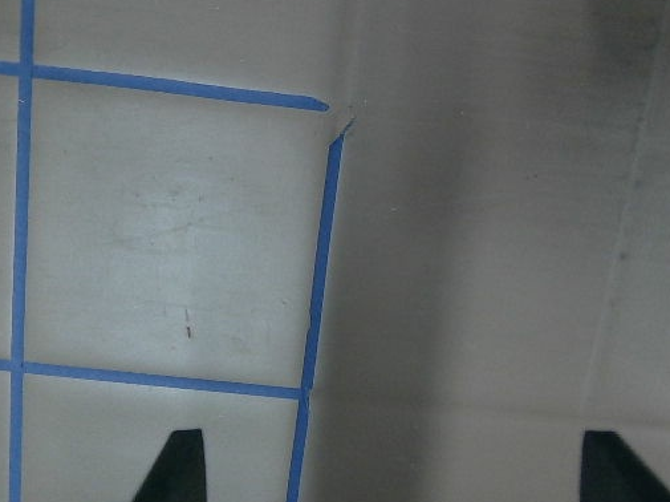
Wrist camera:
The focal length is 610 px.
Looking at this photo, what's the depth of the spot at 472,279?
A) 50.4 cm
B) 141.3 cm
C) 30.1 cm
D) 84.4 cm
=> A
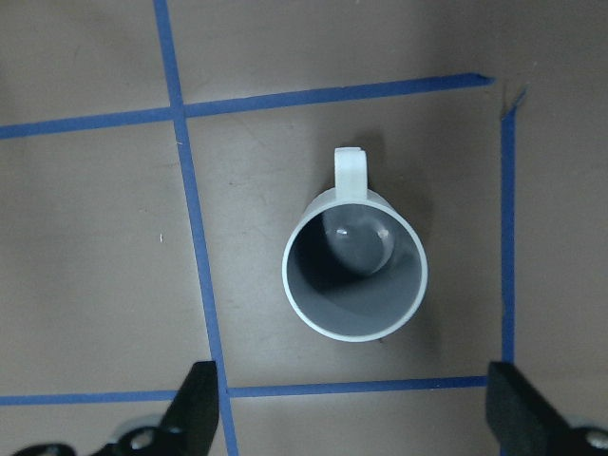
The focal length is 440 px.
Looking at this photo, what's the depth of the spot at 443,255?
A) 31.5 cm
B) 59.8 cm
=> A
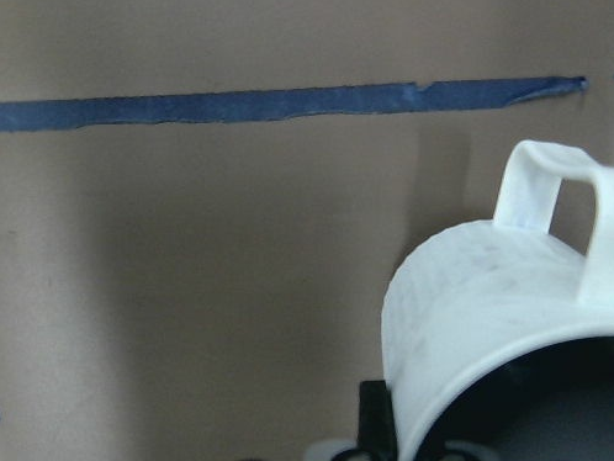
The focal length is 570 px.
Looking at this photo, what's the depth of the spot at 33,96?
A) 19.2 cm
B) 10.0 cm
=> A
